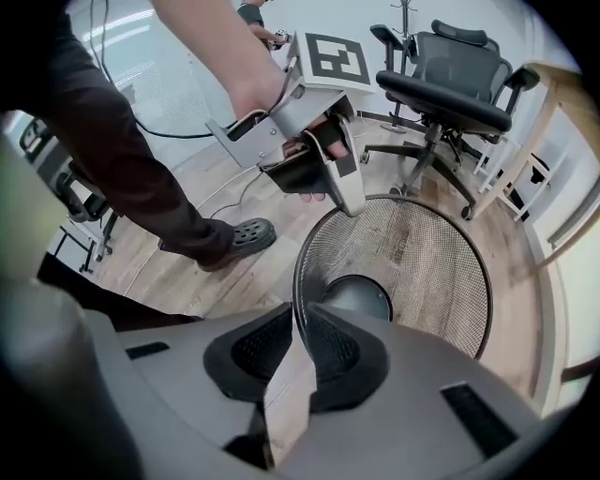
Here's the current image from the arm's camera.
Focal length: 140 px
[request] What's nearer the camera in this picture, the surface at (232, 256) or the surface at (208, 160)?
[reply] the surface at (232, 256)
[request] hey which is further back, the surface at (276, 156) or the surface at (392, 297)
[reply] the surface at (392, 297)
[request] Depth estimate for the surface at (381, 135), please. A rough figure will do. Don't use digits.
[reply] one hundred seven centimetres
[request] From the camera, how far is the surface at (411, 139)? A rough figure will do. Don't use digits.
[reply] one hundred five centimetres
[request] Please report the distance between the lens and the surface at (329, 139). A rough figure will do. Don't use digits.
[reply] eleven centimetres
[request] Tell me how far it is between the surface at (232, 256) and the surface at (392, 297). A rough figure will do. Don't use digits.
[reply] forty-nine centimetres
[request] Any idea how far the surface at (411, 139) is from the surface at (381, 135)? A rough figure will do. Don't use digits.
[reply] thirty-six centimetres
